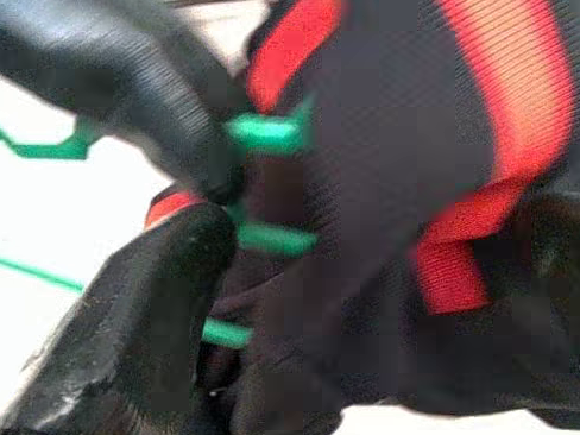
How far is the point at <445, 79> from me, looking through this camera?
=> 8 cm
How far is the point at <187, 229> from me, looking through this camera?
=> 8 cm
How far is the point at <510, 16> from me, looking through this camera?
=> 8 cm
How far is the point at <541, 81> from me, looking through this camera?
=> 9 cm
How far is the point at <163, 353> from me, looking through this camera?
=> 7 cm
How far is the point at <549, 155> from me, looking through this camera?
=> 9 cm
